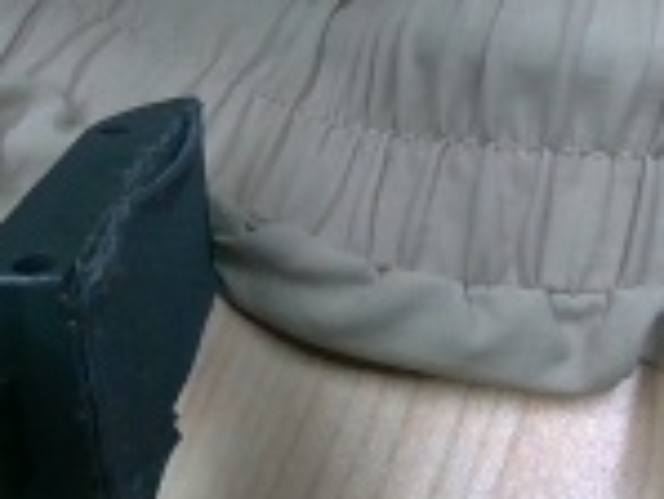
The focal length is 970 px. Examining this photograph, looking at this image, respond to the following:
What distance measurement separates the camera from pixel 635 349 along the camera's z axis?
0.312 ft

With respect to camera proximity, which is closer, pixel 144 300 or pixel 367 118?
pixel 144 300

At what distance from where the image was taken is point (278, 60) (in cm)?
10.9

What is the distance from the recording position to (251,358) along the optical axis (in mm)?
99

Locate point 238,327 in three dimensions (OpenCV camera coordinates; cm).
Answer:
(-0.9, 0.8, 10.1)

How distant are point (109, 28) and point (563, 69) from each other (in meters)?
0.052

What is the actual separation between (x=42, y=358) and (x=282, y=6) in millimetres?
55

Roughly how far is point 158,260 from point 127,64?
0.035 metres

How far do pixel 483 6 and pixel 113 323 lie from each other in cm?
5.0

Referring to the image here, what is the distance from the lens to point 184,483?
9.8 centimetres

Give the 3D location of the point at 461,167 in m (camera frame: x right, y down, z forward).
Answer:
(0.014, -0.009, 0.100)

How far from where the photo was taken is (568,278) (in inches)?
3.82

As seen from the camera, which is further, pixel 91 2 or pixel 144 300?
pixel 91 2

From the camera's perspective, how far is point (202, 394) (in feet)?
0.321

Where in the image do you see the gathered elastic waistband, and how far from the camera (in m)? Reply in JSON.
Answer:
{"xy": [523, 144], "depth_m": 0.099}

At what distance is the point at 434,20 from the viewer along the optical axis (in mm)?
100

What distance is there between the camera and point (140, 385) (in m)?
0.082
